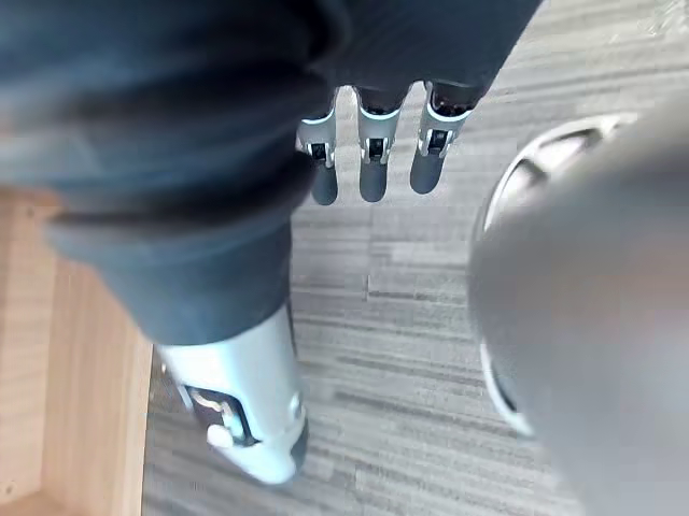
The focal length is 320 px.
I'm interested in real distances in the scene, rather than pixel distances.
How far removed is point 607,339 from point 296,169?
0.339 ft

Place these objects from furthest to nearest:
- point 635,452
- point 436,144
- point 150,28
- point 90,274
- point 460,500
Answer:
point 90,274 → point 460,500 → point 436,144 → point 635,452 → point 150,28

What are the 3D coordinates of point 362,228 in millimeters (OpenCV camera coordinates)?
(55, -84, 653)

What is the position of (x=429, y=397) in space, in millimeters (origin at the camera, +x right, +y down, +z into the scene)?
(166, 223, 577)

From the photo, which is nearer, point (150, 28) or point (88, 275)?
point (150, 28)

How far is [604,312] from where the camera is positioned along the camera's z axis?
97 mm

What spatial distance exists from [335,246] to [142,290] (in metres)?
0.627

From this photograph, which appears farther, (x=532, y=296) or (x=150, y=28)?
(x=532, y=296)

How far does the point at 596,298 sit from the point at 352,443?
62.9 cm

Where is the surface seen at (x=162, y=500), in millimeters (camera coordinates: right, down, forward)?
(-450, 602, 855)

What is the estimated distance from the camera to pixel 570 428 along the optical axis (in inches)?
4.90

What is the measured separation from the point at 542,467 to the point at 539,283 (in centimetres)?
53.2

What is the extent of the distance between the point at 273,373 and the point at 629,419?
0.108 meters

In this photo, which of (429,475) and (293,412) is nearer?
(293,412)

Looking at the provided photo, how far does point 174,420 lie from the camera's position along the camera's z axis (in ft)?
2.792

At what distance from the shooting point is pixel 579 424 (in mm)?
118

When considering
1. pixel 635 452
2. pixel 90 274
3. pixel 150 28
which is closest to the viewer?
pixel 150 28

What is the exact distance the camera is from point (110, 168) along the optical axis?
44 mm

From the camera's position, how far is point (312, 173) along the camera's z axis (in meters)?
0.066

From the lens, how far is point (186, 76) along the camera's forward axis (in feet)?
0.136

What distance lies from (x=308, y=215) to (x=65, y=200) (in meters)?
0.673

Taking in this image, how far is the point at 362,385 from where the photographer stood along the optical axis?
2.078 ft

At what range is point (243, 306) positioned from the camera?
0.064m
